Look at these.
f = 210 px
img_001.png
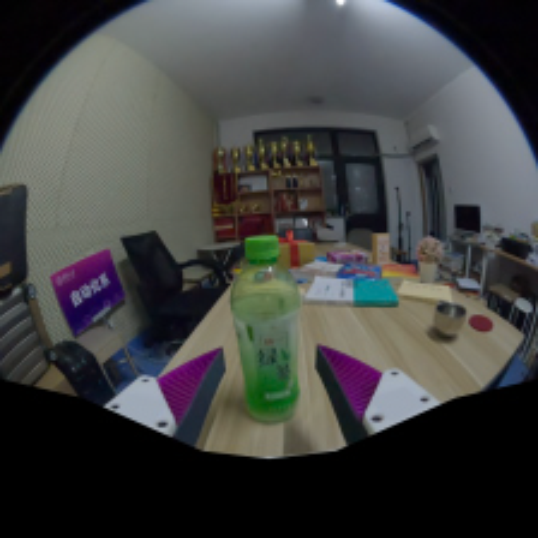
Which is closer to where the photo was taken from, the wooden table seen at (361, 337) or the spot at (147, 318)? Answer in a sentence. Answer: The closer one is the wooden table seen at (361, 337).
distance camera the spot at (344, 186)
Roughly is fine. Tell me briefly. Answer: About 3.3 m.
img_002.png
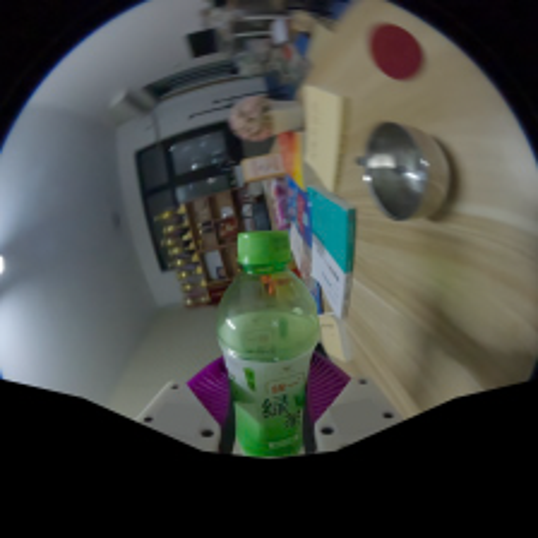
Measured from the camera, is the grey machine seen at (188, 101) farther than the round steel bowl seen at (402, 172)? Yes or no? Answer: yes
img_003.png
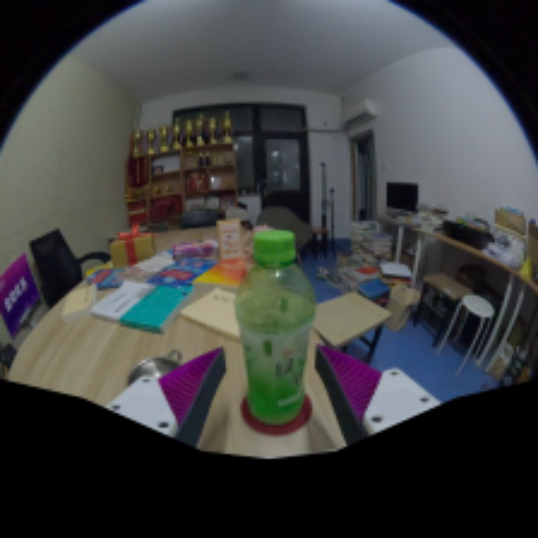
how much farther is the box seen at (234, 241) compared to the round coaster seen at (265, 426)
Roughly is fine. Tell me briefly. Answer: Approximately 0.6 m.
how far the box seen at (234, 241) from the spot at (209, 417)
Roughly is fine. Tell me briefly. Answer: Looks like 0.7 m.
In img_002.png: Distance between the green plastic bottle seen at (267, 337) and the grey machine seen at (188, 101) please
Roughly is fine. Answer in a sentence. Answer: I'd say 4.1 m.
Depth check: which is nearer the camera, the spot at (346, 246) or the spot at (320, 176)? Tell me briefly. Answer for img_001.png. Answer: The spot at (346, 246), by the look of it.
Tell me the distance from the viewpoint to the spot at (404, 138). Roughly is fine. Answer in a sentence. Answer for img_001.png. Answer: The camera is 2.9 m from the spot at (404, 138).
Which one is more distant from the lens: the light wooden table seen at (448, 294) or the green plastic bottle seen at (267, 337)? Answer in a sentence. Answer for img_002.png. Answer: The light wooden table is more distant.
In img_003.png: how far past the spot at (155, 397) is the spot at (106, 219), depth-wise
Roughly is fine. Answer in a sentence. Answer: It's 2.0 m farther away.
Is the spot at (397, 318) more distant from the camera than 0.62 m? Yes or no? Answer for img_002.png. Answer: no
